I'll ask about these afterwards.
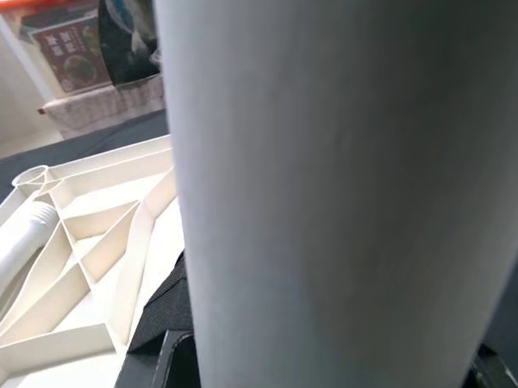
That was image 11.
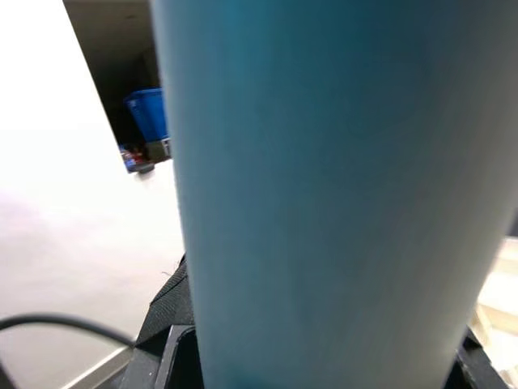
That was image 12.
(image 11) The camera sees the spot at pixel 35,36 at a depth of 977mm.
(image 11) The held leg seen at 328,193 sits 50mm from the camera.
